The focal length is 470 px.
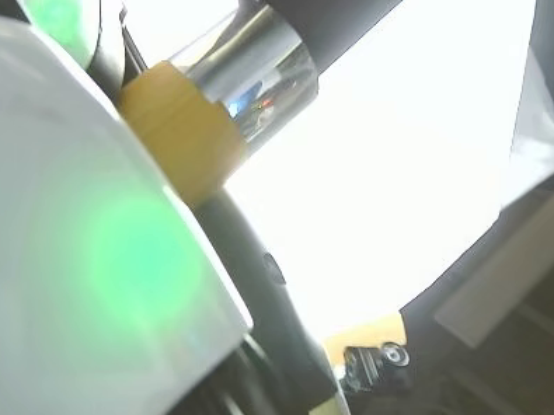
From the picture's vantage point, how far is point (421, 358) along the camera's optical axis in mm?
1809

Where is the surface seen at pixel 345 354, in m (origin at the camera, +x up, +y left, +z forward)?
(-0.112, -0.052, 0.361)

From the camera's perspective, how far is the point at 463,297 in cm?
183.9

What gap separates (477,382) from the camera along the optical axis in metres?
1.807

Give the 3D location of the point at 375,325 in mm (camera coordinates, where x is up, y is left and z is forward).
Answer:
(-90, -74, 360)

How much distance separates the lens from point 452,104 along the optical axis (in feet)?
1.686

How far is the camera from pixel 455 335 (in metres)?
1.821

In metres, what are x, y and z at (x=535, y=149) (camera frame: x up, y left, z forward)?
(0.080, -0.356, 0.669)

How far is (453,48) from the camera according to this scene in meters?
0.465

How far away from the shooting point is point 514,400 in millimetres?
1806

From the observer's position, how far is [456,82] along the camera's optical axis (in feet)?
1.629

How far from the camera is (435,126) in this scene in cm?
51.7
